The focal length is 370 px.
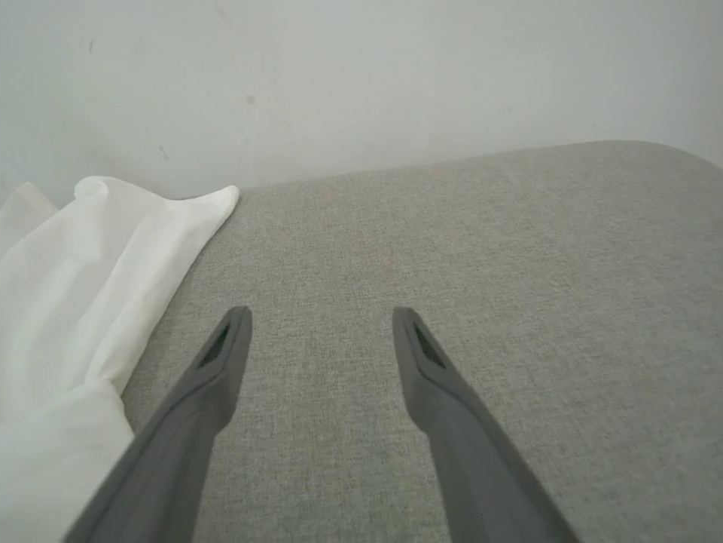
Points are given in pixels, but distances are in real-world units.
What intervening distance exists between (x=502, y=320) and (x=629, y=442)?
0.072 metres

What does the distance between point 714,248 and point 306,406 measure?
0.269 m

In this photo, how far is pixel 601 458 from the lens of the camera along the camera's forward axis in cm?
15.2

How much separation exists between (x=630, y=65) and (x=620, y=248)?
1.223ft

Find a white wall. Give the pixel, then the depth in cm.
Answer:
[326,76], 42.6 cm

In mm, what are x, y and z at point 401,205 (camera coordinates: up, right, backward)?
(52, 31, -297)

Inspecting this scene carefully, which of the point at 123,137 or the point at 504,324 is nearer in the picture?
the point at 504,324

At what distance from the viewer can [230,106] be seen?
0.428m

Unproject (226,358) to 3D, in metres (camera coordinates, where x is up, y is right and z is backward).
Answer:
(-0.021, -0.032, -0.085)

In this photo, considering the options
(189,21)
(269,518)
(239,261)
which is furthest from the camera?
(189,21)

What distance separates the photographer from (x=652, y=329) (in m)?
0.197

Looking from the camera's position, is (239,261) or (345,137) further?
(345,137)

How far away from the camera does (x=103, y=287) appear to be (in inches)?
8.92

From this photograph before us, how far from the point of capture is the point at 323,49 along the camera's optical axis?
40.6cm

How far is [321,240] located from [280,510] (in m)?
0.168

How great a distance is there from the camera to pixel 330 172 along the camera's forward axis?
0.505m

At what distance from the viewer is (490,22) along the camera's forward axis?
16.39 inches

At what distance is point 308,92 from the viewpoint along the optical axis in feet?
1.422
